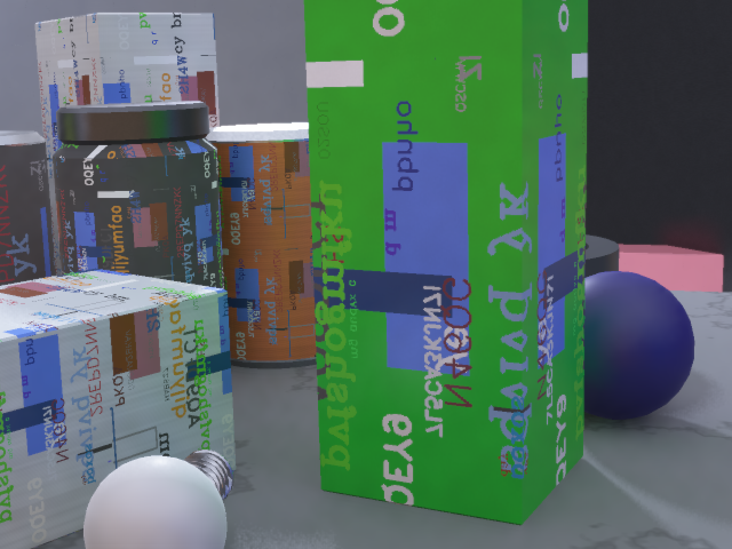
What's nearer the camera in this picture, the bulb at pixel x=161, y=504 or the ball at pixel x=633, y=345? the bulb
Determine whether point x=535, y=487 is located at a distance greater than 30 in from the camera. no
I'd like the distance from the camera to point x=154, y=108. 17.3 in
